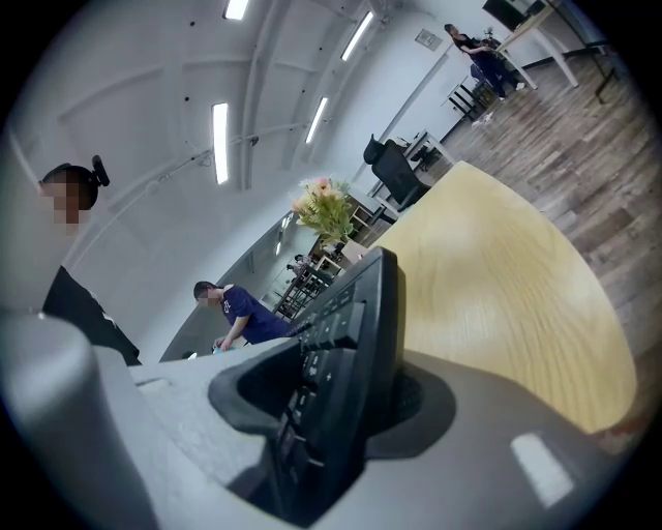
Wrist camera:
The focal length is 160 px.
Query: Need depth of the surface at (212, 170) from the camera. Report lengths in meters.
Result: 2.402 m
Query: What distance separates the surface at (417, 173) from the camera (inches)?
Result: 144.8 in
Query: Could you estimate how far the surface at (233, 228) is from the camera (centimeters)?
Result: 322.6 cm
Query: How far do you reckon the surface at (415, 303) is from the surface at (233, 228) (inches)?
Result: 155.3 in
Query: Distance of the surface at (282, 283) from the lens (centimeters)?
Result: 471.9 cm
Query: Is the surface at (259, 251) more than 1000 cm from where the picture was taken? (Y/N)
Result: N
